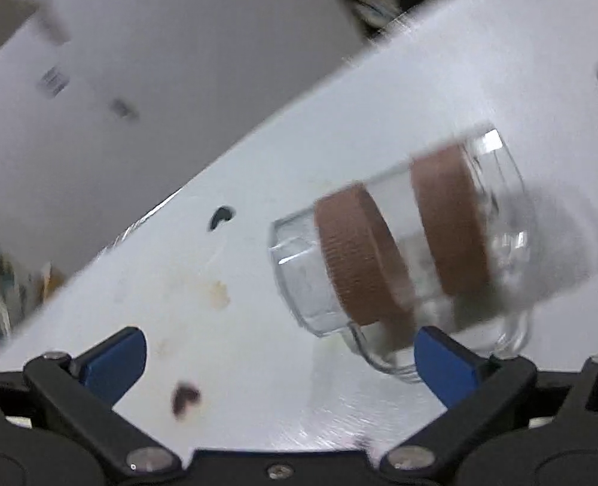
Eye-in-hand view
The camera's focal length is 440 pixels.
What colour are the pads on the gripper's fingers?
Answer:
Dark blue.
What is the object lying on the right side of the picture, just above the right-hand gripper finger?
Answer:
It is a clear glass mug with a handle, lying on its side.
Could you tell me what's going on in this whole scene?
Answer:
A black gripper with two padded fingers is held over a white surface, where a transparent mug with two brown bands around it is lying on its side. The surface has a few dark marks and a faint yellowish stain. A grey area and some blurry items can be seen in the background.
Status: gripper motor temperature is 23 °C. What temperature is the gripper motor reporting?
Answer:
The gripper motor is reporting 23 °C.
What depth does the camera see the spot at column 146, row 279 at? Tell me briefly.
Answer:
Its depth is about 15.4 in.
